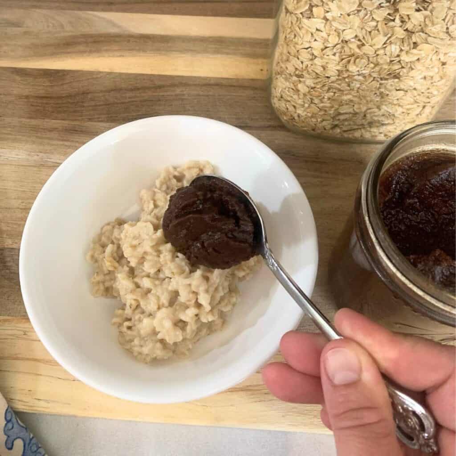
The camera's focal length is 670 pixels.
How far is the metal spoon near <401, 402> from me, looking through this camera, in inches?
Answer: About 11.3 in from the camera.
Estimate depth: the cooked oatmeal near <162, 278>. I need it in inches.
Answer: Roughly 13.9 in from the viewpoint.
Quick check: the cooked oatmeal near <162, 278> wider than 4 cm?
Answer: yes
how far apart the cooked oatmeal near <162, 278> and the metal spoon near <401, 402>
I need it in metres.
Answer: roughly 0.135 m
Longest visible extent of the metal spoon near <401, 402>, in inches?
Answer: 6.0 in.
